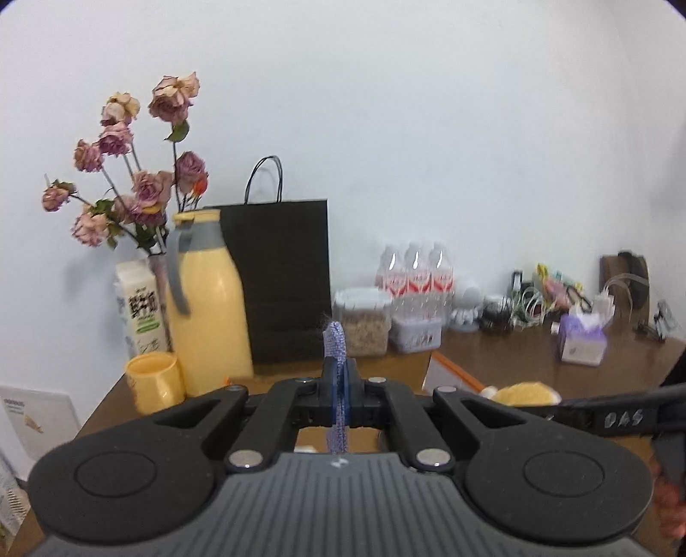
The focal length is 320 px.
The point at (479, 192) appears at a camera distance of 794 mm.
Between the point at (573, 238) and the point at (415, 29), the one closer to the camera is the point at (415, 29).
The distance from the camera to the point at (465, 336) comes out to 753 mm.
